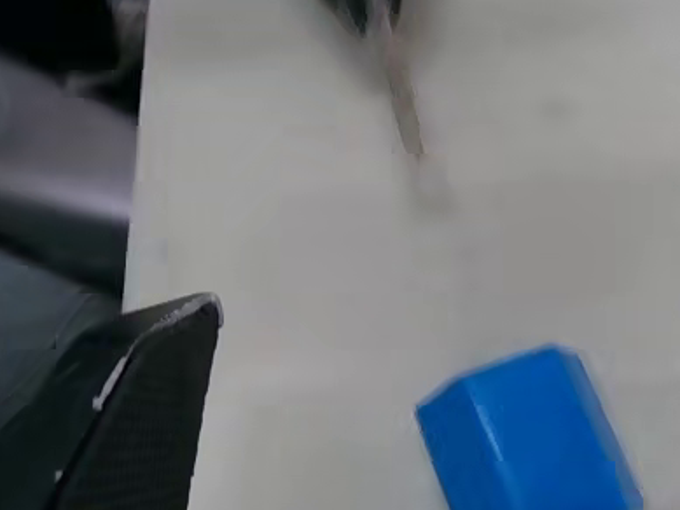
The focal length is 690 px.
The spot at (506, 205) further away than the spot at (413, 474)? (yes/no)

yes

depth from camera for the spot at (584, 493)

0.098 m

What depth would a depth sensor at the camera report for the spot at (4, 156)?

0.357 m

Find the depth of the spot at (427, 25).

0.171 m

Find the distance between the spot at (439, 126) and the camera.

0.157 m

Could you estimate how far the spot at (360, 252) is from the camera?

0.145 m

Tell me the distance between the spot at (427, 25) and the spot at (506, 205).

0.055 m

